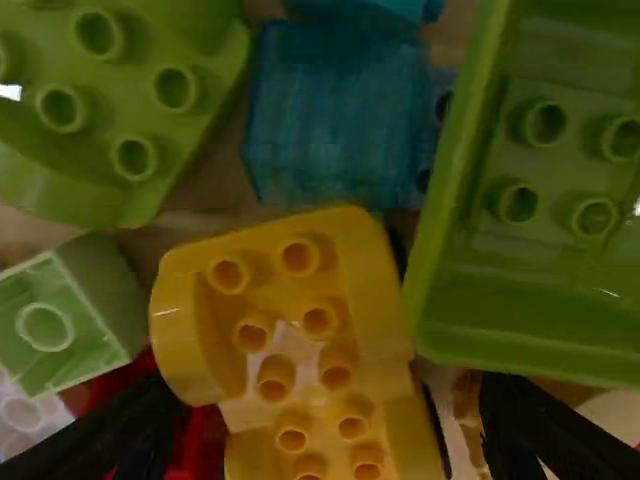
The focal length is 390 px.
Q1. From where the fingers are now, what move reaches the yellow block at pixel (296, 329)? Give all three directions.
(1) 0.3 inches to the left, then 0.8 inches up, then 0.2 inches back
(2) 0.3 inches to the left, then 0.8 inches down, then 0.2 inches back
A1. (1) 0.3 inches to the left, then 0.8 inches up, then 0.2 inches back

